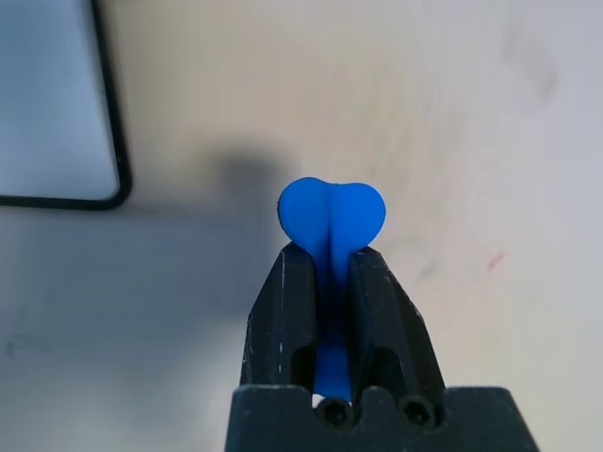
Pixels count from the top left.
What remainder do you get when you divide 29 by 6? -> Dividing 29 by 6 leaves a remainder of 5.
Tell which is farther away: point x=242, y=325 or the point near x=332, y=212. -> point x=242, y=325
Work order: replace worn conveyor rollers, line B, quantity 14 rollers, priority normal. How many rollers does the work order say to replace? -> The work order calls for 14 rollers.
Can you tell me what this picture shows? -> A black gripper with bright blue tips points toward a pale, slightly marked surface, with the corner of a black-rimmed, light grey-blue object at the upper left.
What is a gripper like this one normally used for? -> It is used for grasping and picking up objects.
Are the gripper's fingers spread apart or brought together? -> Brought together
